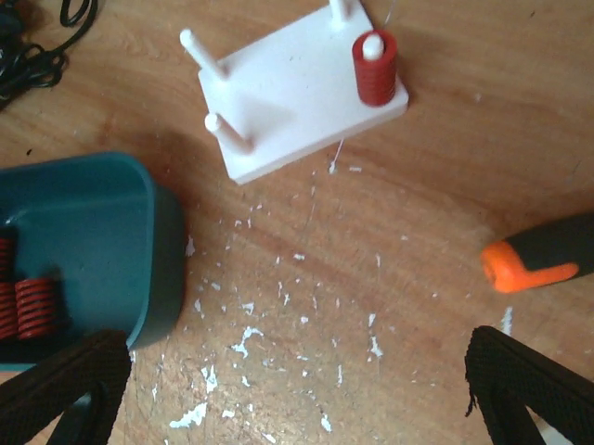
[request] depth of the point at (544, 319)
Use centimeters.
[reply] ~24.0 centimeters
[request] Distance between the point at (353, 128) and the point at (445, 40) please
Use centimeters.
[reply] ~11.0 centimeters
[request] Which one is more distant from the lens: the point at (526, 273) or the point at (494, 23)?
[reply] The point at (494, 23)
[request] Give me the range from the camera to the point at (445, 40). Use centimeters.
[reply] ~30.0 centimeters
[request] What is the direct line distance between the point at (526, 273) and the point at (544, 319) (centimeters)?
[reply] ~5.2 centimeters
